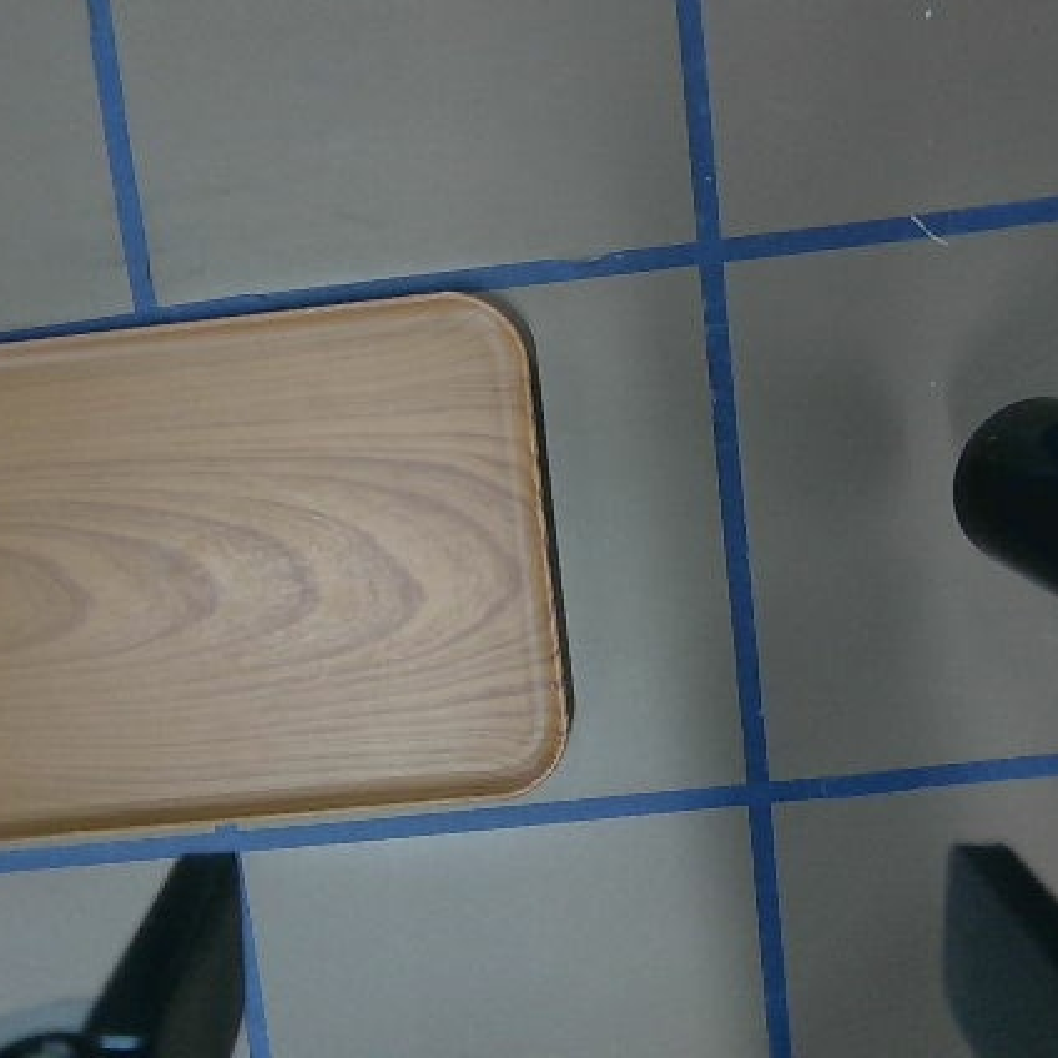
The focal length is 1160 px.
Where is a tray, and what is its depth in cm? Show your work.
Pixel: (208, 570)
Edge pixels: (170, 327), (225, 818)
Apparent size = sqrt((225 - 170)^2 + (818 - 327)^2) = 494 px
True size ≈ 22.4 cm
Distance from the camera = focal length * true size / apparent size = 1160 * 22.4 / 494 = 52.6 cm
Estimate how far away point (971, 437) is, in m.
0.455
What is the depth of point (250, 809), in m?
0.530
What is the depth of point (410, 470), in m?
0.505
